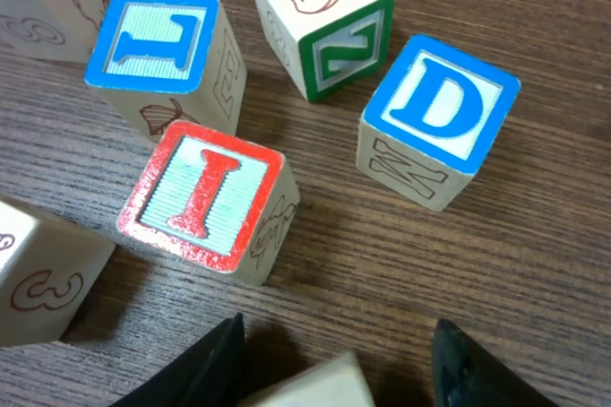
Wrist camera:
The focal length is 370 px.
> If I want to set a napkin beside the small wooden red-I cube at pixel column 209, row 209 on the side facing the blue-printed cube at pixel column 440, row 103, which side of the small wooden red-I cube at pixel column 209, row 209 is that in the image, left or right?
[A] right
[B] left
[A] right
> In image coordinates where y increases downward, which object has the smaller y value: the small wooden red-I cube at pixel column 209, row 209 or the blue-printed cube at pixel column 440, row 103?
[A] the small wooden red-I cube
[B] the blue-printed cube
[B] the blue-printed cube
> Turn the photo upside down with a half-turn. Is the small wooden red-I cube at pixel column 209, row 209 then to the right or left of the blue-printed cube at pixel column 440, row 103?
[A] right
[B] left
[A] right
